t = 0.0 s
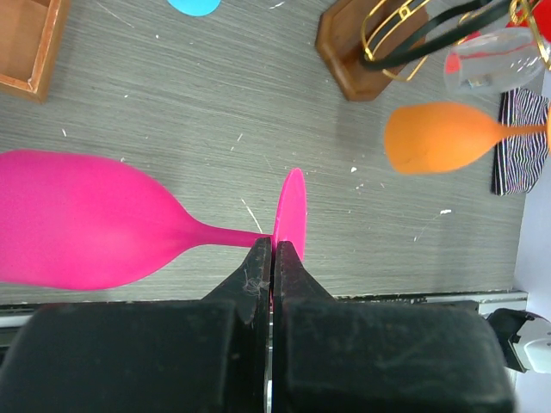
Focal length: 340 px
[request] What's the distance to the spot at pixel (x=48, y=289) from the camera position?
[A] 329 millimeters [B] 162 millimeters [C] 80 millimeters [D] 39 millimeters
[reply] A
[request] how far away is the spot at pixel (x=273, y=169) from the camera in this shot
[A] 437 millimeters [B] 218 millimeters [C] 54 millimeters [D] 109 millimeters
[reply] A
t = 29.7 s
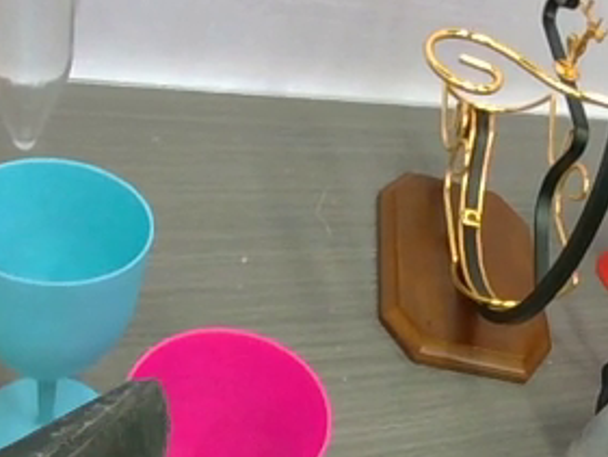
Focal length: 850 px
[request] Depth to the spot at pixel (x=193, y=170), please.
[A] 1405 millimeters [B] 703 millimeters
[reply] B
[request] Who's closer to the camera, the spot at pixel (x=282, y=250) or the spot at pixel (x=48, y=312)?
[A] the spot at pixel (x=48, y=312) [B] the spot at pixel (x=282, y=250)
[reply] A
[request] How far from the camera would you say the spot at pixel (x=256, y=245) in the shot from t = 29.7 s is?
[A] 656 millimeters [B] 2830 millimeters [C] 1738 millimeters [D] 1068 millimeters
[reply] A
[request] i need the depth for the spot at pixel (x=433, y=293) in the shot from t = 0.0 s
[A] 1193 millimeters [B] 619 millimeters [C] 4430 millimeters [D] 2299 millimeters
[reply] B
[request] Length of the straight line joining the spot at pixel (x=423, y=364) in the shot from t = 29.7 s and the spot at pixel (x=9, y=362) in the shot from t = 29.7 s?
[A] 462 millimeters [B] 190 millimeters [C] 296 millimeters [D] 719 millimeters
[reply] C
